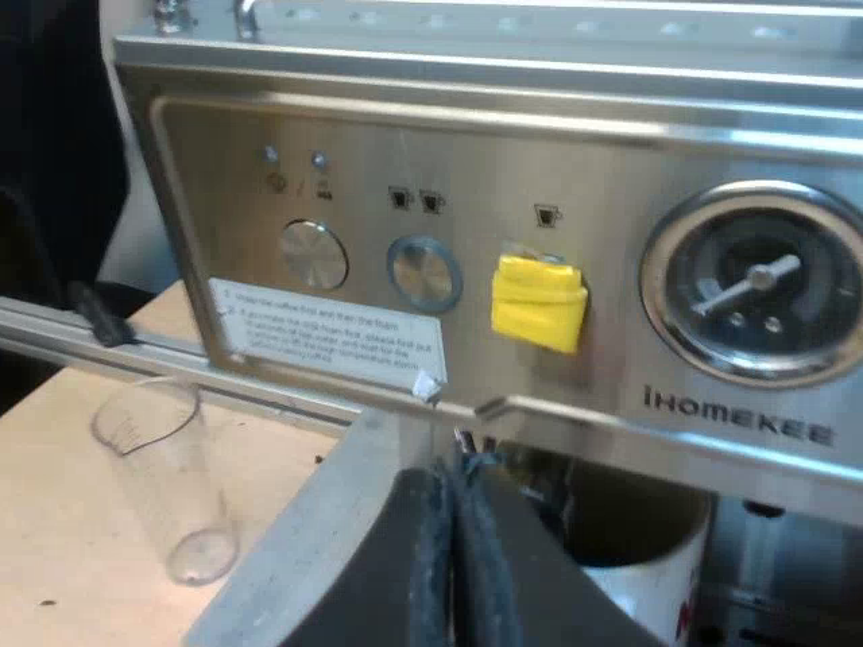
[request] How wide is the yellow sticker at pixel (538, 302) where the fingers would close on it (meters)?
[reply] About 0.022 meters
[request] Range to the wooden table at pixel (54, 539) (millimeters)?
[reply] About 513 millimeters
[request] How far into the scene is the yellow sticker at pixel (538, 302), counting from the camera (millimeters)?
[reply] About 185 millimeters
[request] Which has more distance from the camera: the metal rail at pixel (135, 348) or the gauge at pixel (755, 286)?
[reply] The metal rail
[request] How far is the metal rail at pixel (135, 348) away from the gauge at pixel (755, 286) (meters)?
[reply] About 0.575 meters
